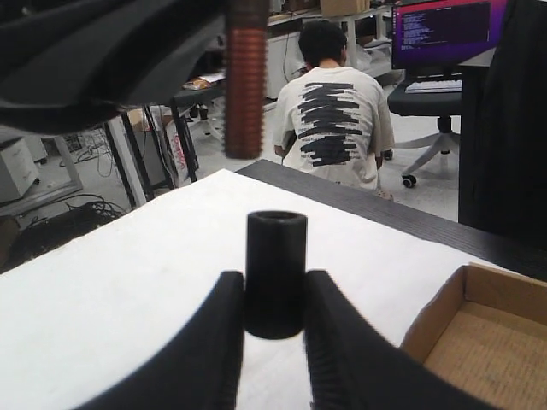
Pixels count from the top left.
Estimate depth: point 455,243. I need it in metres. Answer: 0.491 metres
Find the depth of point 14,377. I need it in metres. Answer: 0.413 metres
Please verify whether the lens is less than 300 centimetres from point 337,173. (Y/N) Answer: Y
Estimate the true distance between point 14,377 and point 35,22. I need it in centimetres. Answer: 44.5 centimetres
